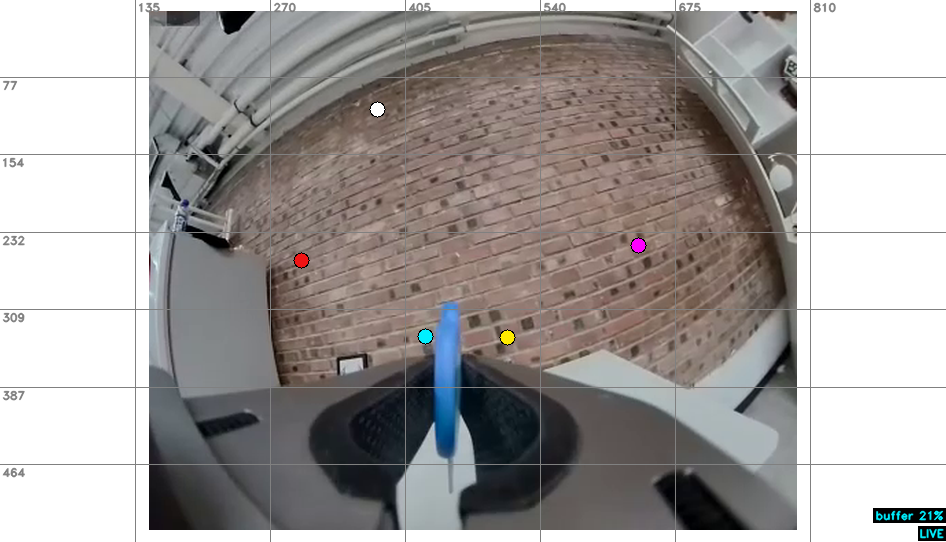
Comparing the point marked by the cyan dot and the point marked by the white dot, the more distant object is the point marked by the white dot.
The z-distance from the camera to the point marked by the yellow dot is 73.0 cm.
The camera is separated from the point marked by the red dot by 84.7 cm.
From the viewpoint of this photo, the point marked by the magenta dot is 72.9 cm away.
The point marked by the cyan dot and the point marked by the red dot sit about 75.2 cm from each other.
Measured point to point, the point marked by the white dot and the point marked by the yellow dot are 139.2 cm apart.
